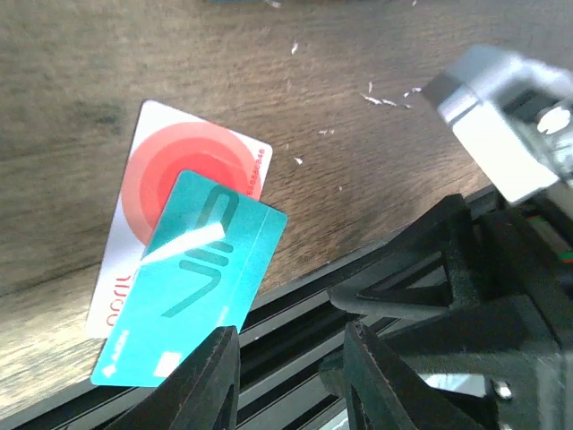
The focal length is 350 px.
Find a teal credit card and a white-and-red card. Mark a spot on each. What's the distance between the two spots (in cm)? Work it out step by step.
Teal credit card: pixel (198, 290), depth ≈ 14.3 cm
White-and-red card: pixel (174, 141), depth ≈ 12.5 cm
Gap across the image ≈ 5.7 cm
Depth gap = 14.3 - 12.5 = 1.8 cm
Total distance = √(gap across the image² + depth gap²) = √(5.7² + 1.8²) = 6.0 cm
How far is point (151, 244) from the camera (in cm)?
12.8
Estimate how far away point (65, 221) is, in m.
0.11
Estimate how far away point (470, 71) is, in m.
0.11
